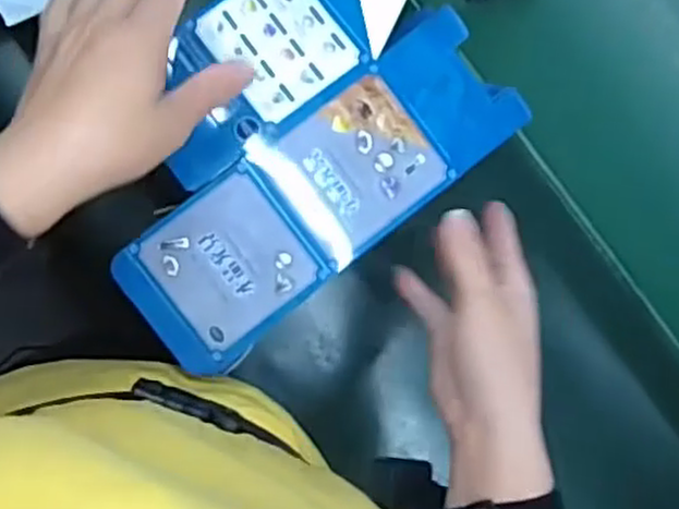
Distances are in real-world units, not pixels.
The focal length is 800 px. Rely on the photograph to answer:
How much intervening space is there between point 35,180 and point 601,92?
59.6cm

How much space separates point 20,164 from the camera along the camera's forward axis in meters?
0.34

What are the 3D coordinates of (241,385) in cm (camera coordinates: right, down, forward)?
(-5.7, 7.6, 46.9)

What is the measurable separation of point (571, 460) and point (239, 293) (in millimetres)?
359

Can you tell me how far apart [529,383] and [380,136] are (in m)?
0.15

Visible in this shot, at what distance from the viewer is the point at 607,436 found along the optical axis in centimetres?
64.7

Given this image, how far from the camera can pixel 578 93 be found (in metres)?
0.78

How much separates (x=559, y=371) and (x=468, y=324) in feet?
0.87

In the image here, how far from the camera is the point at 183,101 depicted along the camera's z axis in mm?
369

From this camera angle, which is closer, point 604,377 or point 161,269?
point 161,269

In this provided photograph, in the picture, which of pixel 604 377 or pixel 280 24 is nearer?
pixel 280 24

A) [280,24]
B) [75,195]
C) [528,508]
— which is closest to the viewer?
[75,195]

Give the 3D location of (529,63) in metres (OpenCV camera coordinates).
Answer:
(0.187, -0.188, 0.784)

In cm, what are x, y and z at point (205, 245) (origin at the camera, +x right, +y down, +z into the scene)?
(-7.2, -0.5, 43.2)

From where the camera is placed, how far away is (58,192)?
343mm

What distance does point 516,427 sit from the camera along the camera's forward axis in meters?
0.40

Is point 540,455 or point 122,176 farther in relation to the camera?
point 540,455

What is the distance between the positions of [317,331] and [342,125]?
21.5 centimetres

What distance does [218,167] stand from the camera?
432mm

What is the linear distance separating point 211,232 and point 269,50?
106 millimetres

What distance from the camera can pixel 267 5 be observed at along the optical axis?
439mm

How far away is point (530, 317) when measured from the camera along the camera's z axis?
0.42m

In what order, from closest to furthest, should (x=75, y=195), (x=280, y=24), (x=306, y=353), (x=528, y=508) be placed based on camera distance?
(x=75, y=195)
(x=528, y=508)
(x=280, y=24)
(x=306, y=353)
